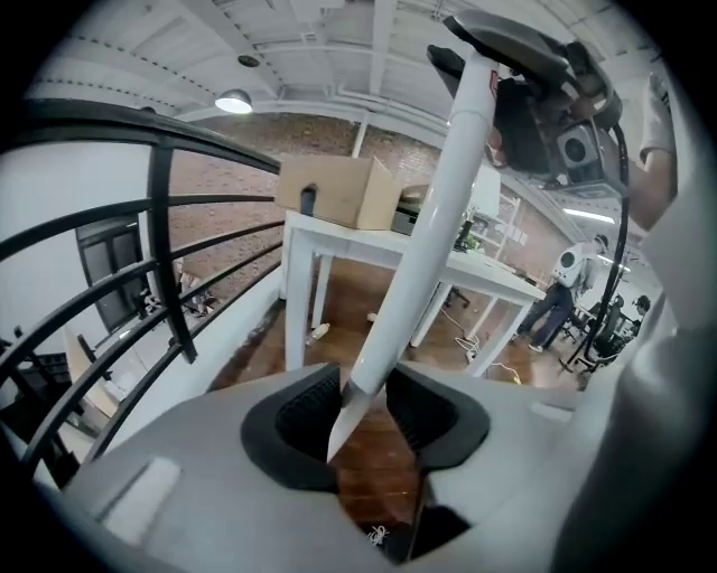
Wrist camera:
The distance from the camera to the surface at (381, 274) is 2.43 m.
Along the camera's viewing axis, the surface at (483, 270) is 0.37 m out.
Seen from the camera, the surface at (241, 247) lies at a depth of 3.38 m.
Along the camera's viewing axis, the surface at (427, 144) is 2.58 m out.
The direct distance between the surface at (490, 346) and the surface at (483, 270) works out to 0.40 m.
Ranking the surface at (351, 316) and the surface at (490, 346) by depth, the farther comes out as the surface at (351, 316).
